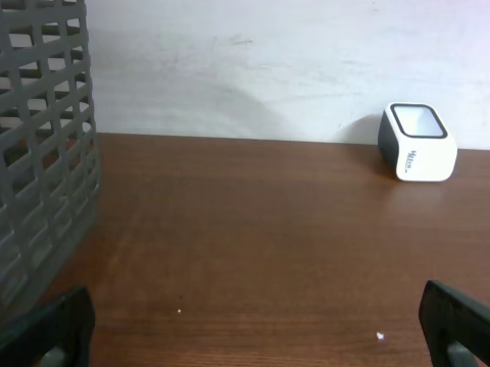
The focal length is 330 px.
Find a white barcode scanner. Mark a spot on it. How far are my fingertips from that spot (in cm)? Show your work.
Where the fingertips would meet: pixel (256, 301), depth ≈ 9.5 cm
White barcode scanner: pixel (418, 147), depth ≈ 48.3 cm
Ahead = object depth − fingertip depth = 48.3 − 9.5 = 38.8 cm
Right of the fingertips ≈ 23.3 cm
Down from the fingertips ≈ -8.8 cm
Straight-line distance = √(ahead² + right² + down²) = √(38.8² + 23.3² + (-8.8)²) = 46.1 cm
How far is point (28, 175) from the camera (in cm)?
24.5
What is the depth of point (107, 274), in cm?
32.2
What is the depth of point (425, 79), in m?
0.566
